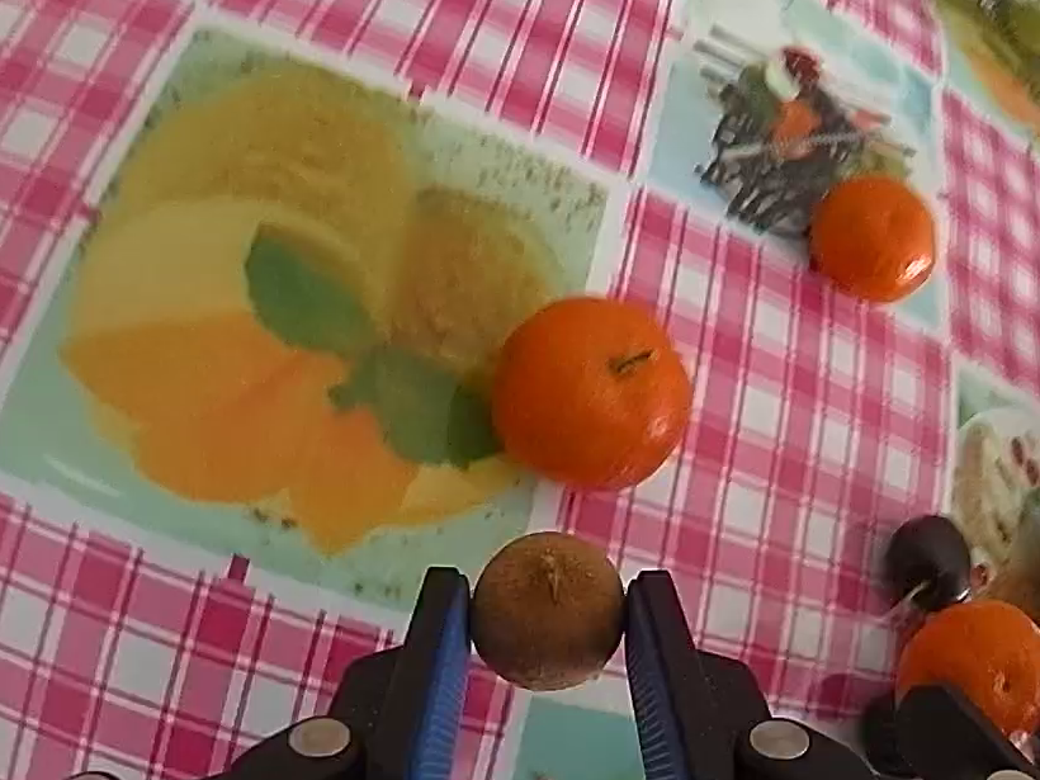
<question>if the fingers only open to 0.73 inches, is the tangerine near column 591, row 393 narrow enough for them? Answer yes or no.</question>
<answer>no</answer>
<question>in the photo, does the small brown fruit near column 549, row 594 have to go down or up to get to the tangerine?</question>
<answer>up</answer>
